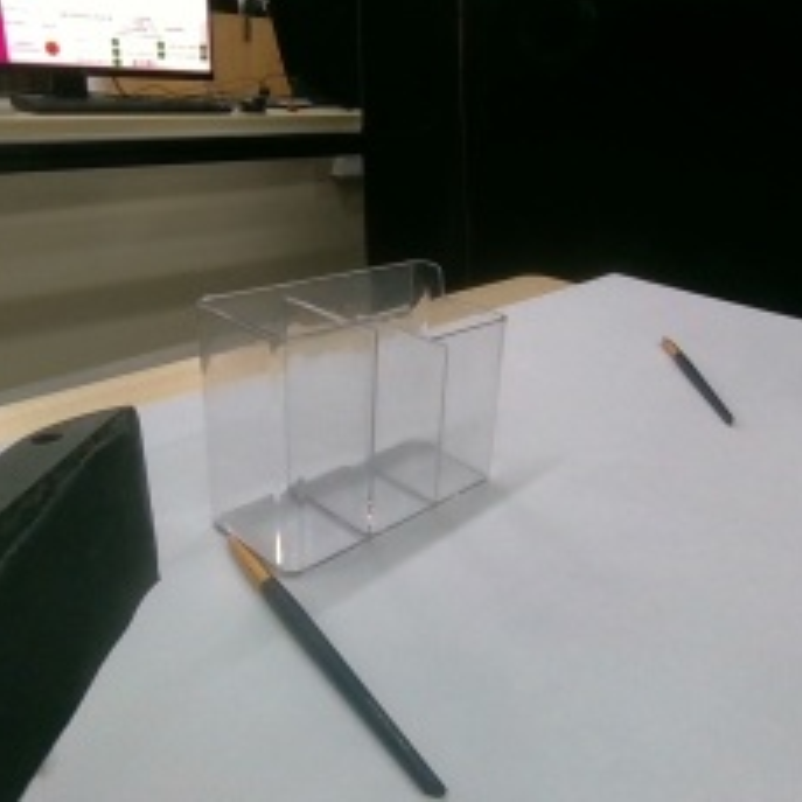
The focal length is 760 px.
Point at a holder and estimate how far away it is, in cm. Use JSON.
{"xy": [351, 411], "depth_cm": 29.6}
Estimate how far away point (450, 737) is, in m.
0.23
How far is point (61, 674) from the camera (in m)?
0.07
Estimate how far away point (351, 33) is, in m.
2.02
